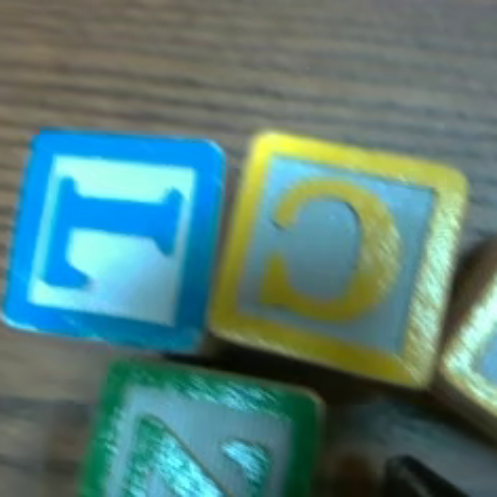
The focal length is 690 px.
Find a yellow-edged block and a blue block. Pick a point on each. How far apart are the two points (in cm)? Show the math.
Yellow-edged block: at (335, 266), depth ≈ 9.1 cm
Blue block: at (121, 192), depth ≈ 9.9 cm
Difference in the image plane ≈ 3.1 cm
Depth difference = 9.9 - 9.1 = 0.8 cm
Total distance = √(difference in the image plane² + depth difference²) = √(3.1² + 0.8²) = 3.2 cm
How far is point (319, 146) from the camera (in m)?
0.094
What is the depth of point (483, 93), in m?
0.121
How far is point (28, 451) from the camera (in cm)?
12.6
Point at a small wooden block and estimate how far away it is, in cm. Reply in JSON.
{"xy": [205, 445], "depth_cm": 9.0}
